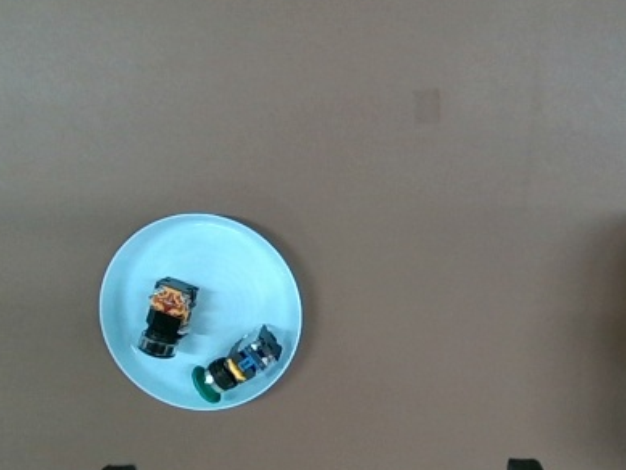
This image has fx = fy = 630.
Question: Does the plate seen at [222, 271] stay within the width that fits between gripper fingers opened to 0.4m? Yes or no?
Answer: Yes.

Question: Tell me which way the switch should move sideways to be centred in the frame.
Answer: right

